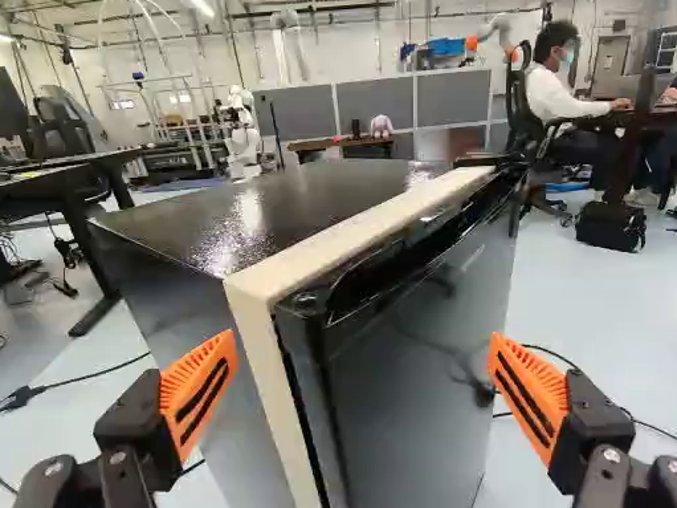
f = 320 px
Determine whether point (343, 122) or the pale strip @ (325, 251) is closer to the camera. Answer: the pale strip @ (325, 251)
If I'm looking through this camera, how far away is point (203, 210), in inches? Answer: 15.3in
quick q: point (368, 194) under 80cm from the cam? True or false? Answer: true
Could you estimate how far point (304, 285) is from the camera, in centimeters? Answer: 19.7cm
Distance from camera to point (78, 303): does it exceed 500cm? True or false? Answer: false
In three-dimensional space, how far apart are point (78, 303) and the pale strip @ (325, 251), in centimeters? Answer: 240.3cm
